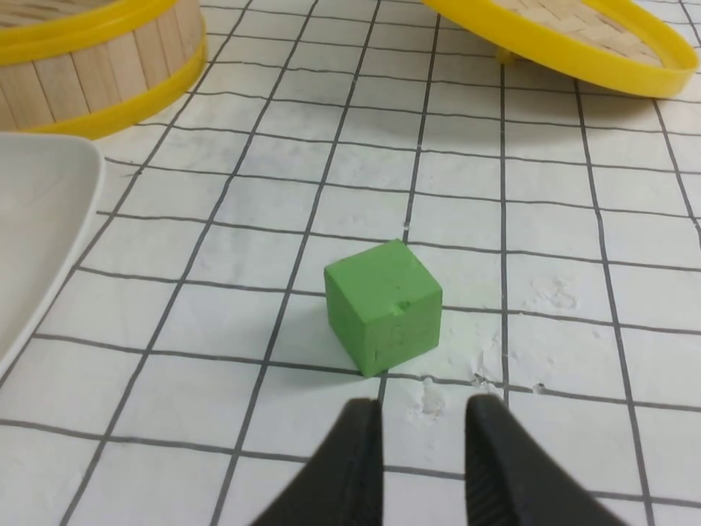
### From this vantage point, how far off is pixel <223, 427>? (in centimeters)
That's 24.9 cm.

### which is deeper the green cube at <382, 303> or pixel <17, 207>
Probably pixel <17, 207>.

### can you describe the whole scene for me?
a white surface marked with dark grid lines has a small green block near the middle, and two dark gripper fingers poke in from the bottom. a round wooden container with yellow bands is at the top left, and a yellow-rimmed round piece with a woven middle is at the top right. part of a white dish shows on the left edge.

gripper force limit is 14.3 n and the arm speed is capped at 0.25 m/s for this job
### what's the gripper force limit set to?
the gripper force limit is 14.3 n.

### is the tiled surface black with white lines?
no, it's white with dark lines

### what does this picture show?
a green cube sits on a white surface with a dark grid, with dark gripper fingers in front and some yellow-rimmed woven items and a white dish around the edges.

